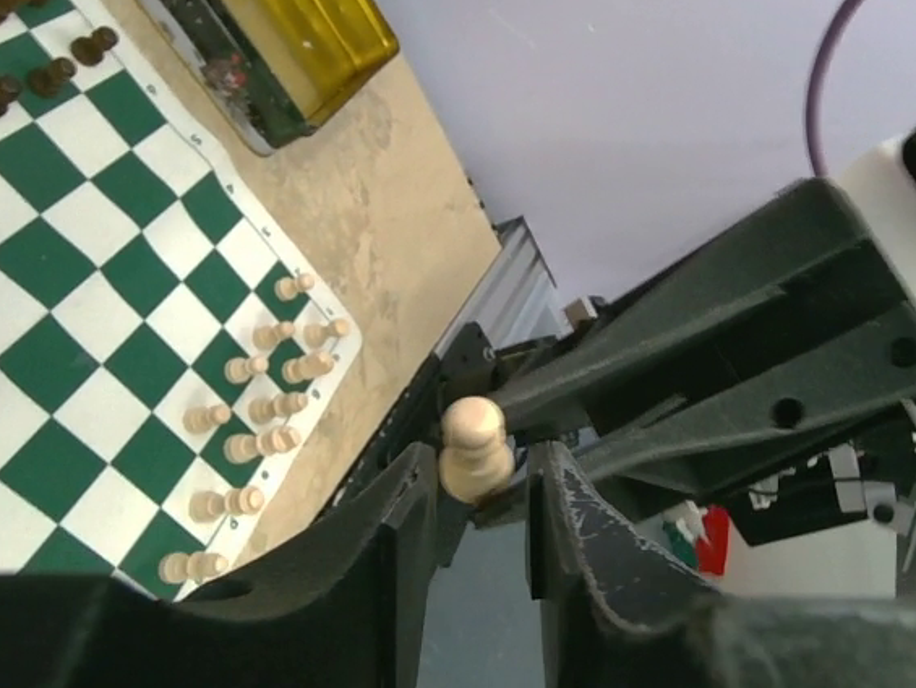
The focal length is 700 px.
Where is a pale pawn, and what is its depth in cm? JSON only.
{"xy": [475, 455], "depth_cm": 15.0}
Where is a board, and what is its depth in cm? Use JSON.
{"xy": [60, 258], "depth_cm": 35.8}
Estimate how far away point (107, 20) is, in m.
0.41
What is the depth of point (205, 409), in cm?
40.5
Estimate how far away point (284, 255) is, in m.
0.50
